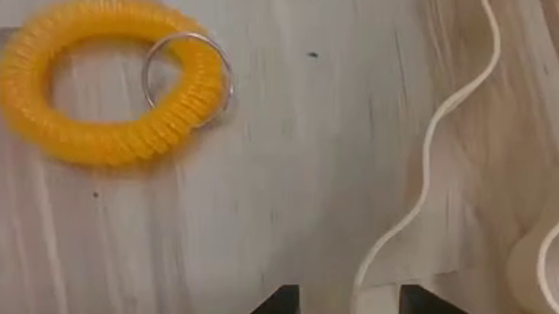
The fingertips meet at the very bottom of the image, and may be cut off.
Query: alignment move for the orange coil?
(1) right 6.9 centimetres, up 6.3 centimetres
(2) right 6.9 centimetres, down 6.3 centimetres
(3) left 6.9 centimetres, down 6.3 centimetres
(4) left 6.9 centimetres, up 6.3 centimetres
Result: 4
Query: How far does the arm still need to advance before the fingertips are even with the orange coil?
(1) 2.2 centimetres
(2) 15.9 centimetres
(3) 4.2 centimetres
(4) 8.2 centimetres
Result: 3
